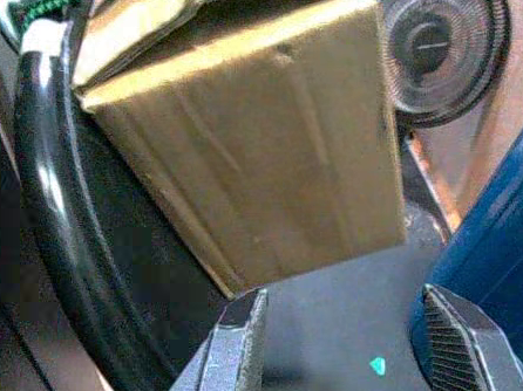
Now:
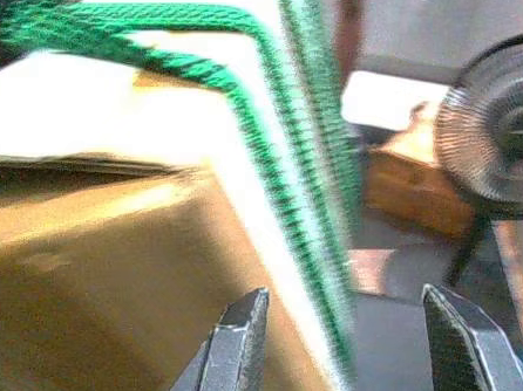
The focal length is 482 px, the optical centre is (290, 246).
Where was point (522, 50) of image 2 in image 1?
out of view
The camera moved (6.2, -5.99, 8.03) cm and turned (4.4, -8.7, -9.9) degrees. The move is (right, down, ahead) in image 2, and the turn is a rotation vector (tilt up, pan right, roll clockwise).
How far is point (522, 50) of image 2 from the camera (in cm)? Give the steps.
Same point in image 1: out of view, so can't triangulate
Depth by eye ≈ 82.1 cm
